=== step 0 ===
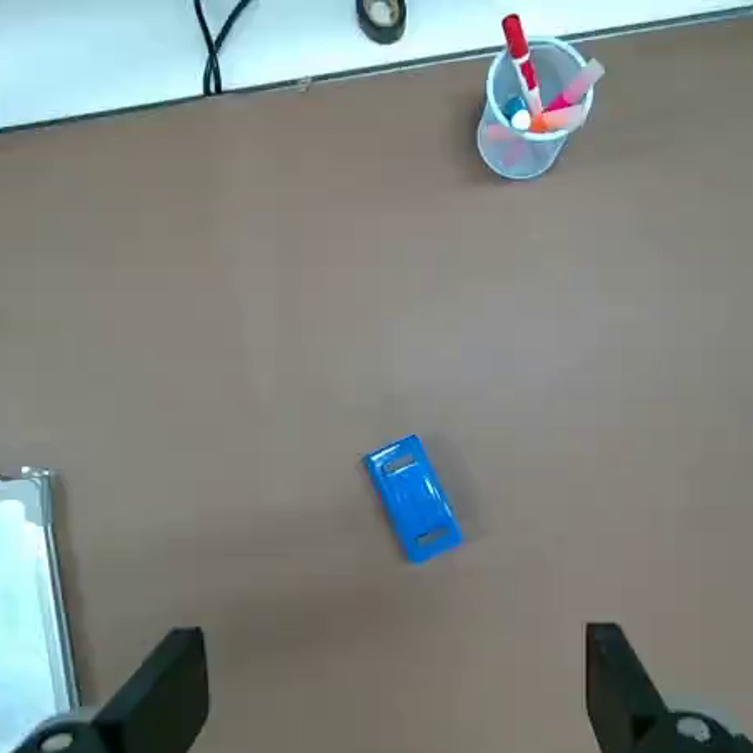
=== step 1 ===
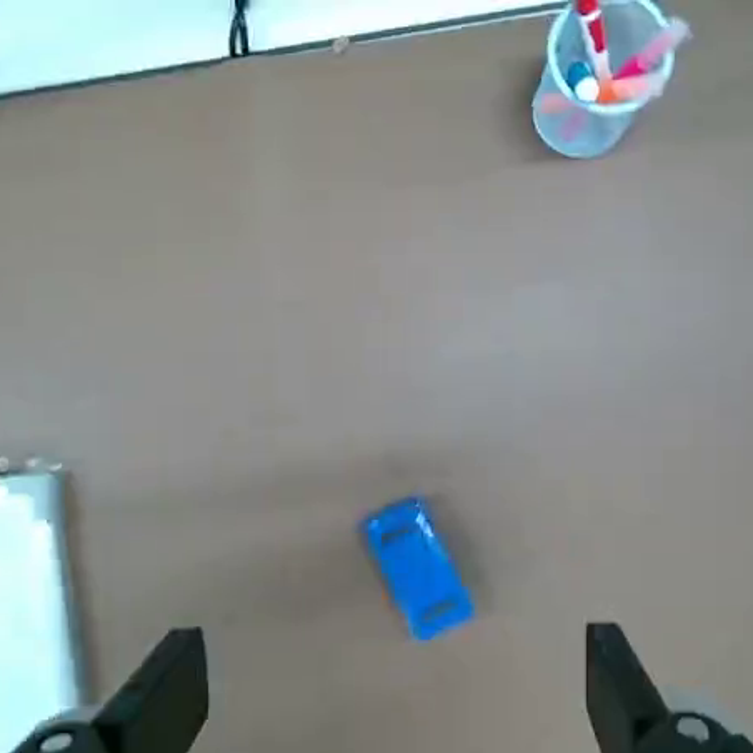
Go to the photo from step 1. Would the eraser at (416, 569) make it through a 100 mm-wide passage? Yes
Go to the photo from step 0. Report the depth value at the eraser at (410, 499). Approximately 577 mm
